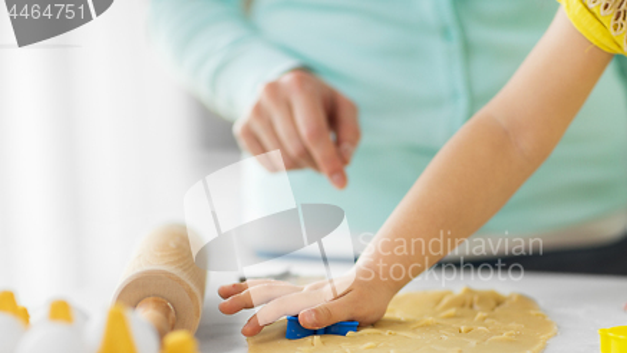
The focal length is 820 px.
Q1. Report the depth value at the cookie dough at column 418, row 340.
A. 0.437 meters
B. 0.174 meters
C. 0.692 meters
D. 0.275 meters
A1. C

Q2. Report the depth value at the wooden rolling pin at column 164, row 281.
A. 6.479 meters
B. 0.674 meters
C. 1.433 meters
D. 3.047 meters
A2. B

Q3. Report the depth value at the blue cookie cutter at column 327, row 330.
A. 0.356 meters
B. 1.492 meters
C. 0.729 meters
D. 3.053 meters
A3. C

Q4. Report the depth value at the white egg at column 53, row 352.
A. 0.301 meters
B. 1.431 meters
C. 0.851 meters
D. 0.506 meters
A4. D

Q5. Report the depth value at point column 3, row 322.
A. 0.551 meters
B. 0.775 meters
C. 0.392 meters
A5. A

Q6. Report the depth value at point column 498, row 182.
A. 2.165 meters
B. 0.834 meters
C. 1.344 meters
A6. B

